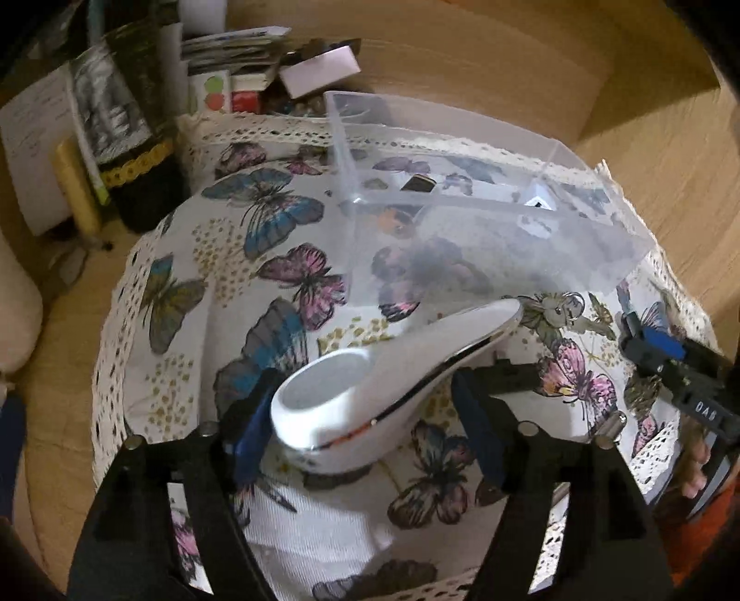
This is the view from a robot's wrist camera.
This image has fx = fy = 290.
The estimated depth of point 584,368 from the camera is 6.0 in.
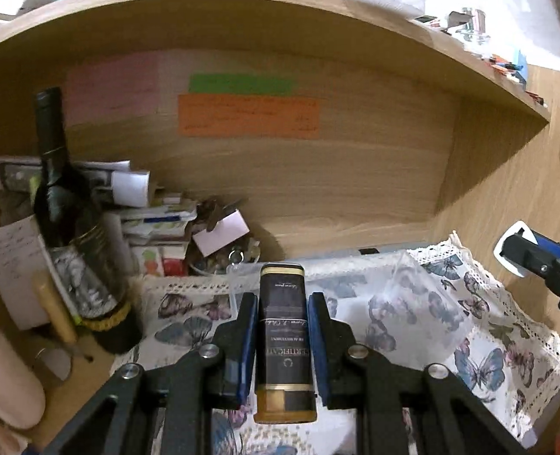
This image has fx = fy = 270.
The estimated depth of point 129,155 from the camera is 13.0 in.
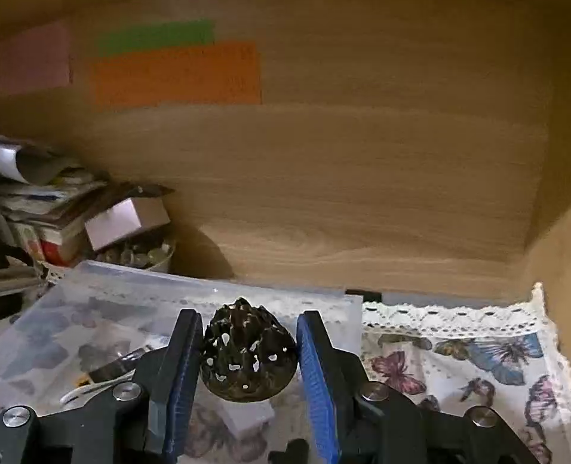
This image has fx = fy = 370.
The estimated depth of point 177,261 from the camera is 18.0 in.
